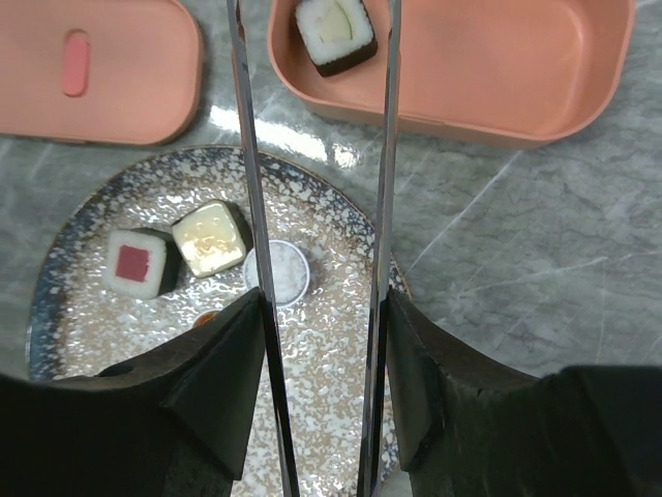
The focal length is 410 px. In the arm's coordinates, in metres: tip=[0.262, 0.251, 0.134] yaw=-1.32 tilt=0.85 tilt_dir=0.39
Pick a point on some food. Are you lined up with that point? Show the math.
Food: pixel (336, 30)
Going straight down, the gripper lands at: (359, 268)
Gap right in the image ≈ -0.012 m
Gap up in the image ≈ 0.141 m
Image right, in the arm's axes = (cos(yaw), sin(yaw)) = (cos(-1.32), sin(-1.32)) = (0.248, -0.969)
Image up, in the arm's axes = (-sin(yaw), cos(yaw)) = (0.969, 0.248)
Move = gap right · image right + gap up · image up = -0.012 · (0.248, -0.969) + 0.141 · (0.969, 0.248) = (0.134, 0.047) m
New position = tip + move = (0.262, 0.251) + (0.134, 0.047) = (0.396, 0.298) m
Distance to move = √(0.134² + 0.047²) = 0.142 m
Lined up (within 0.02 m)? 0.142 ≥ 0.02, so no
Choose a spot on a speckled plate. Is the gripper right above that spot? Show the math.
Speckled plate: pixel (86, 328)
Going straight down, the gripper lands at: (359, 268)
Gap right in the image ≈ -0.197 m
Gap up in the image ≈ -0.048 m
Image right, in the arm's axes = (cos(yaw), sin(yaw)) = (cos(-1.32), sin(-1.32)) = (0.248, -0.969)
Image up, in the arm's axes = (-sin(yaw), cos(yaw)) = (0.969, 0.248)
Move = gap right · image right + gap up · image up = -0.197 · (0.248, -0.969) + (-0.048) · (0.969, 0.248) = (-0.095, 0.179) m
New position = tip + move = (0.262, 0.251) + (-0.095, 0.179) = (0.167, 0.430) m
Distance to move = √((-0.095)² + 0.179²) = 0.203 m
Lined up (within 0.02 m)? 0.203 ≥ 0.02, so no
